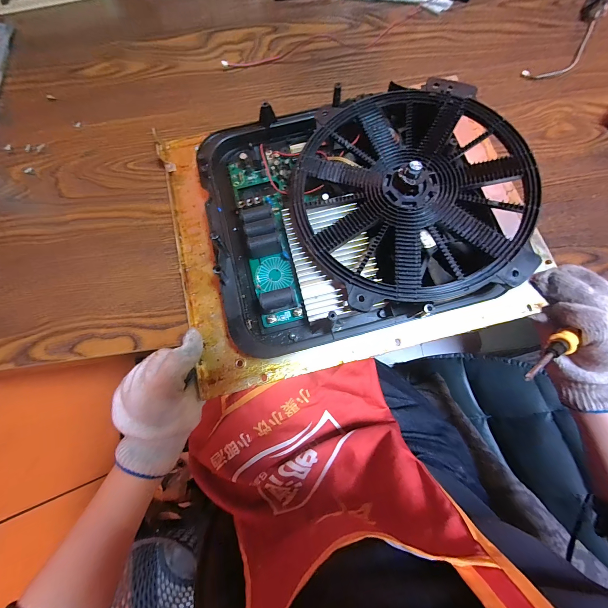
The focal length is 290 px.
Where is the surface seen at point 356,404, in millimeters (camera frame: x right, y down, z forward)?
(77, 149, 426)

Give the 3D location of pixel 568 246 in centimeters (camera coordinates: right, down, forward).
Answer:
(30.5, -6.6, 33.1)

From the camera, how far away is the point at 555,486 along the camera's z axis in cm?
46.6

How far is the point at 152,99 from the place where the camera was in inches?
15.66

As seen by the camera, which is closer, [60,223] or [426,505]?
[426,505]

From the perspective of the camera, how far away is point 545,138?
371 millimetres

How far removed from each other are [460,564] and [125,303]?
37.6 centimetres

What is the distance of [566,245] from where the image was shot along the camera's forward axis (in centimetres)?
33.2

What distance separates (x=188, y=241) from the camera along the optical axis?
342 millimetres

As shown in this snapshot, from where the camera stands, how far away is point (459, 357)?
62.2 centimetres

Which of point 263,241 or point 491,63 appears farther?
point 491,63

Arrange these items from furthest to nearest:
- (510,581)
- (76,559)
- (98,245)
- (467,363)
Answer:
1. (467,363)
2. (98,245)
3. (76,559)
4. (510,581)

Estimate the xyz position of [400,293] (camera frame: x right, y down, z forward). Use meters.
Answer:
(0.089, -0.010, 0.265)

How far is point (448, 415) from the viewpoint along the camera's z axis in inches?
21.84

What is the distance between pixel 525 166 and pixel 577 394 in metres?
0.245

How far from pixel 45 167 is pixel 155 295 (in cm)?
23.5

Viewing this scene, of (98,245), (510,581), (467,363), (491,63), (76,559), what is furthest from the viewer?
(467,363)

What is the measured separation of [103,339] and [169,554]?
97.8 cm

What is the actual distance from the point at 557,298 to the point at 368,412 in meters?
0.268

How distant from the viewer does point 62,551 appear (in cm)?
24.3

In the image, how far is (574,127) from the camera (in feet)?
1.222

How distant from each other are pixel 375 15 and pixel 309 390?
0.560 metres

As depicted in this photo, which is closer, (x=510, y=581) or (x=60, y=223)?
(x=510, y=581)
